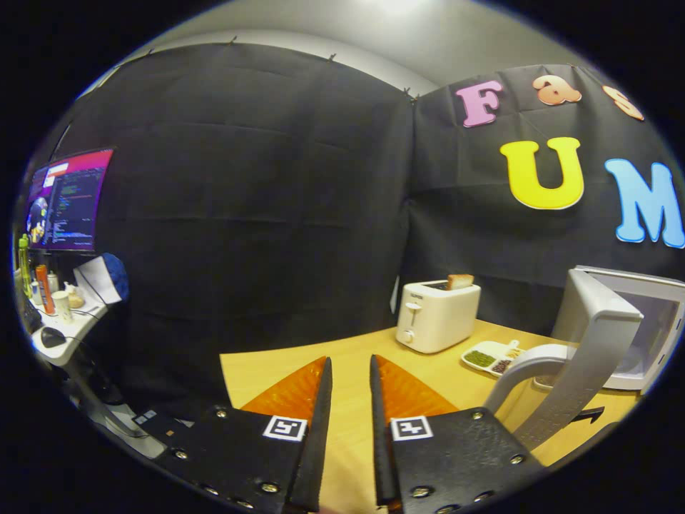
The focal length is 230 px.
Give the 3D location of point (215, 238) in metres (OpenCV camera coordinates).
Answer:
(-0.400, -0.071, 0.656)

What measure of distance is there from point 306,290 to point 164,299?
1.664 feet

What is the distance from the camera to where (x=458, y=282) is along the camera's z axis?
1.579 feet

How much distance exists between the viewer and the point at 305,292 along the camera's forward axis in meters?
0.81

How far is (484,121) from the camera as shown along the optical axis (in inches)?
27.35

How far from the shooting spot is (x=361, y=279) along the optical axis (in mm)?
916

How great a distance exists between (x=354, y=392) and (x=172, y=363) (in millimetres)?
715

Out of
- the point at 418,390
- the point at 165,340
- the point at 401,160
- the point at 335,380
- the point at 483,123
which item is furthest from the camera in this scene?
the point at 401,160

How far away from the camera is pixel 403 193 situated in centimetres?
98.1

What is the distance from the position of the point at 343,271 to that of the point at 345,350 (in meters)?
0.42

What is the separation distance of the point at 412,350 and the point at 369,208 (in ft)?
2.09

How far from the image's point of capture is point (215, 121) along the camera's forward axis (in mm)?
591

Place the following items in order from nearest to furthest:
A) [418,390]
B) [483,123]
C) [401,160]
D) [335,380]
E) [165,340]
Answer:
[418,390], [335,380], [165,340], [483,123], [401,160]

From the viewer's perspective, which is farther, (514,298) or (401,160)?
(401,160)

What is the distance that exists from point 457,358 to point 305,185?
75.7cm

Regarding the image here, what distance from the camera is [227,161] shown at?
0.64 meters

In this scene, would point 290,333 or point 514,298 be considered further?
point 290,333

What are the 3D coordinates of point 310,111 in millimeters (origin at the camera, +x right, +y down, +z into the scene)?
(-136, -670, 756)

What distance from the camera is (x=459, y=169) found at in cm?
80.5

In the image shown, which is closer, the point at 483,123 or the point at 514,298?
the point at 514,298

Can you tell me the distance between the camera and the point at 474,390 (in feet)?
0.95

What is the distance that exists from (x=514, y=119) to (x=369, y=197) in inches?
29.33

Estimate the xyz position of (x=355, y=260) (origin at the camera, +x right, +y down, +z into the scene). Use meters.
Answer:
(0.050, 0.014, 0.897)
